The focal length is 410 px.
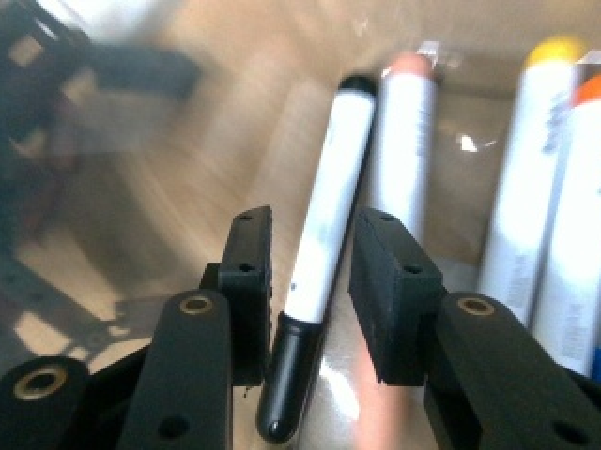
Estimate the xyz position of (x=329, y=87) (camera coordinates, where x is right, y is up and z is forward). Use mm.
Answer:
(11, 55, 165)

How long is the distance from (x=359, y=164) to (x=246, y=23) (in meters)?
0.09

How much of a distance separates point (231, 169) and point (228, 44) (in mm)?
57

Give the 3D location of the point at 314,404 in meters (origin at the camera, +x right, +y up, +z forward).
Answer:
(0.005, -0.069, 0.158)

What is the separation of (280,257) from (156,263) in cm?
6.2

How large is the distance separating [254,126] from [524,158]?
0.334 feet

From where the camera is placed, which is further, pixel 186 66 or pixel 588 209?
pixel 186 66

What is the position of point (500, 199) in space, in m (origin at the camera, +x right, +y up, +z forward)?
(0.061, 0.008, 0.129)

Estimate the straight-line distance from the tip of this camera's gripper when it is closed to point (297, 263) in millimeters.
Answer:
34

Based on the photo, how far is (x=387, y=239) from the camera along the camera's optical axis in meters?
0.09

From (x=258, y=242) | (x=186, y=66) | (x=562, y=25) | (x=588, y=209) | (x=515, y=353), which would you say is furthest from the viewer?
(x=186, y=66)

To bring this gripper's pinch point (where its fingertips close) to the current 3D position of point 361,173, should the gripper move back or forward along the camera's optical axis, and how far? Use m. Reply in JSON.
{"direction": "forward", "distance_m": 0.038}

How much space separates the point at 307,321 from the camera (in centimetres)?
14.3

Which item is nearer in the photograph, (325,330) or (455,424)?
(455,424)

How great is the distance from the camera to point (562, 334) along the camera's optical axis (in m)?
0.12

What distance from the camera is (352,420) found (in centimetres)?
15.4

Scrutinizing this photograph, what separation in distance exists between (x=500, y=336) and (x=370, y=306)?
1.12 inches

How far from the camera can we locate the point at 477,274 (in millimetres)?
145

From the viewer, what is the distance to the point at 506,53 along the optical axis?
14.6 cm

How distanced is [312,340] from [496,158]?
0.09 metres

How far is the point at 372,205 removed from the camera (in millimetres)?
145

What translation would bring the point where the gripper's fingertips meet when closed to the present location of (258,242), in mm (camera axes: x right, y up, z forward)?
(-10, 3, -25)

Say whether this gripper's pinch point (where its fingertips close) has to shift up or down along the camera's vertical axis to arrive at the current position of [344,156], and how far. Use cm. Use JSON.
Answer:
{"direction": "up", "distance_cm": 3.0}

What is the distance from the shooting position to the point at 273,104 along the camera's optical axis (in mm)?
172

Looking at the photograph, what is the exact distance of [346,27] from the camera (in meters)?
0.16

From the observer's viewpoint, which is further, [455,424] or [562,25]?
[562,25]

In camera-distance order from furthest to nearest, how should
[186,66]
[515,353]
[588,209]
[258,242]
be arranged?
[186,66]
[588,209]
[258,242]
[515,353]
